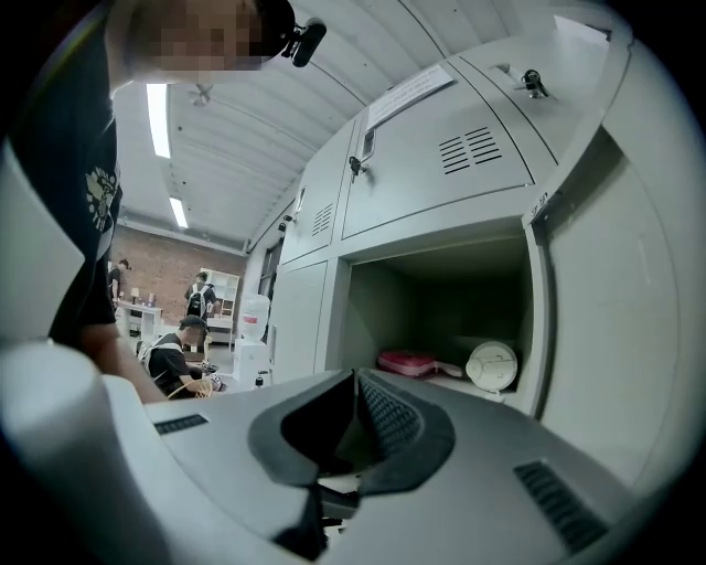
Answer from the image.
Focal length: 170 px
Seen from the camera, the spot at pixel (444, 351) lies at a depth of 41.8 cm.
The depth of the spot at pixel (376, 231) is 21.9 cm.
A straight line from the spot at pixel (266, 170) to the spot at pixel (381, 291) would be 240.7 cm long.
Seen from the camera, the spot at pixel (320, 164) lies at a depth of 46.0 cm.
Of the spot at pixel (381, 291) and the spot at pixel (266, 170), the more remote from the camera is the spot at pixel (266, 170).
